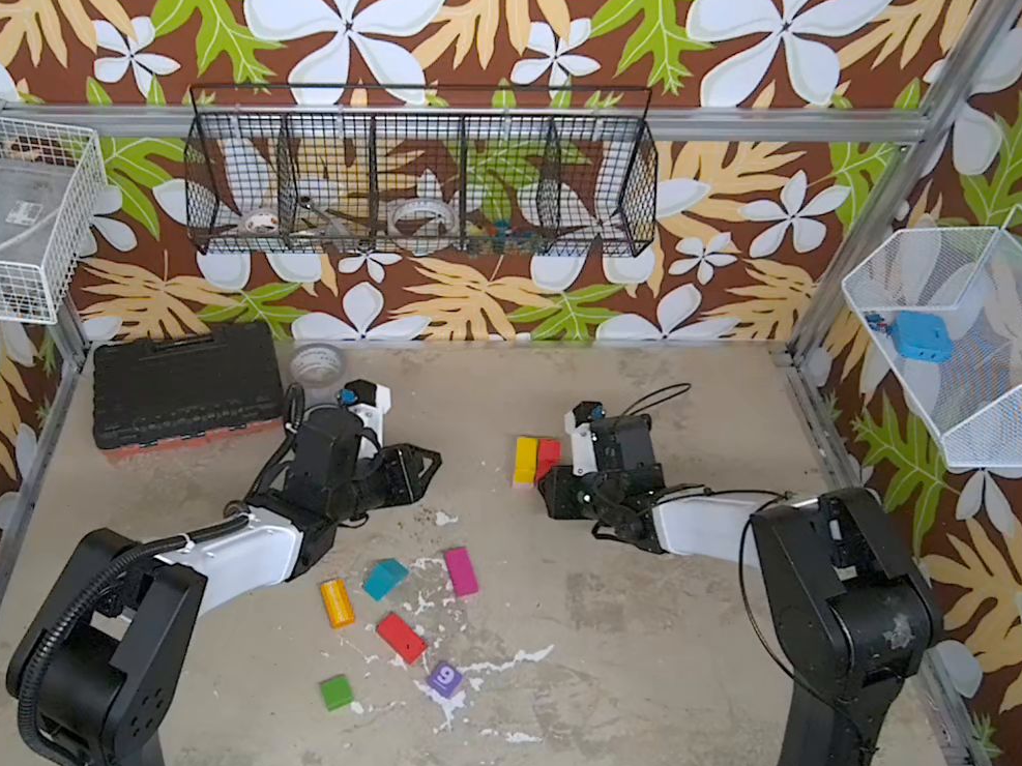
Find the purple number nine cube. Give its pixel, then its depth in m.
(445, 678), 0.876 m
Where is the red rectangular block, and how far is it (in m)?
(393, 627), 0.938 m
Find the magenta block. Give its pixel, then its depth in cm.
(457, 559), 99.2 cm
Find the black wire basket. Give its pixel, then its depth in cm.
(311, 166), 98.9 cm
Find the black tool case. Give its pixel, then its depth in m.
(148, 390), 1.131 m
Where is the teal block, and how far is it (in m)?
(383, 576), 0.951 m
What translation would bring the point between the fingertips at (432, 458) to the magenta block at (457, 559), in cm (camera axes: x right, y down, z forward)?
3.5, 13.6, 6.8
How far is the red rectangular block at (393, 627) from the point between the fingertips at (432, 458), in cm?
21.6
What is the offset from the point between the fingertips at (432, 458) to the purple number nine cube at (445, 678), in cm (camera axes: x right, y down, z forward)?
1.4, 25.2, -4.8
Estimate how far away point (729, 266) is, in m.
1.152
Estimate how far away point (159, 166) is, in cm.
101.5
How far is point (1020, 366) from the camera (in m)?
0.819
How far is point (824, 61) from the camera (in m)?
0.902
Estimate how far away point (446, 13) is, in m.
0.861
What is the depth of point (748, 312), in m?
1.220
